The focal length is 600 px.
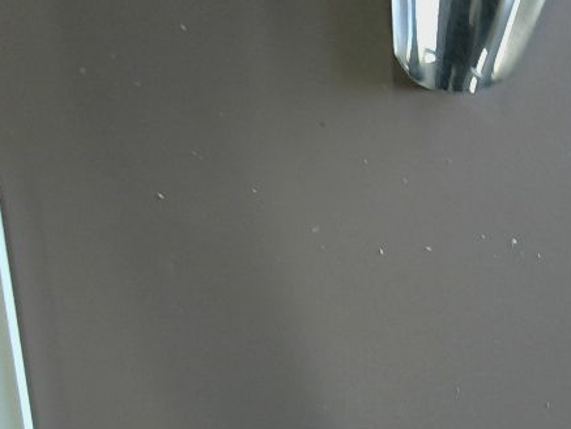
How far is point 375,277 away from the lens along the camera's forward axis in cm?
36.6

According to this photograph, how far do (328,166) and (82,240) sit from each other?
15.7 centimetres

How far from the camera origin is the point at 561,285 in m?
0.356

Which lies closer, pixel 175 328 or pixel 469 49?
pixel 469 49

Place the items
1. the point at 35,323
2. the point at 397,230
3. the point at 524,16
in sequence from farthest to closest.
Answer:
1. the point at 35,323
2. the point at 397,230
3. the point at 524,16

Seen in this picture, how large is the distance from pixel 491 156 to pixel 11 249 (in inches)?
11.72

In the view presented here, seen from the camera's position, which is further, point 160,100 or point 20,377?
point 20,377

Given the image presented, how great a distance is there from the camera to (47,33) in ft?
1.213

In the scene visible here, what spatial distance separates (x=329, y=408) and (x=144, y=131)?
20.5 centimetres

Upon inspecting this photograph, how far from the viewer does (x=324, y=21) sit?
35.3cm

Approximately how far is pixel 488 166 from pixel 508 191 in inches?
0.78

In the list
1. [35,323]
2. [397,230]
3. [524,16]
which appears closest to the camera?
[524,16]

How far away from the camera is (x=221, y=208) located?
37.1 cm

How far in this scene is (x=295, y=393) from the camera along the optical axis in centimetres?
37.9

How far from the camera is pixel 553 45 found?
341 mm

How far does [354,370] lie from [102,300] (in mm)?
163

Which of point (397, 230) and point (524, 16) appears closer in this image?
point (524, 16)

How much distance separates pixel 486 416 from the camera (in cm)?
36.9

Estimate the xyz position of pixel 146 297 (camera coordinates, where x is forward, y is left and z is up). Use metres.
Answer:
(0.382, 0.085, -0.052)

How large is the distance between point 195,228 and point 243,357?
8.6 centimetres

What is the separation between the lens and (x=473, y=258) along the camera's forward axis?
35.9cm

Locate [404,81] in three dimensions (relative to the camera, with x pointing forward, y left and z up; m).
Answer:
(0.352, -0.070, 0.078)

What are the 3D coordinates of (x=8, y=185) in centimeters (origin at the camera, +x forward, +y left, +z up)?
(38.2, 16.7, 1.8)
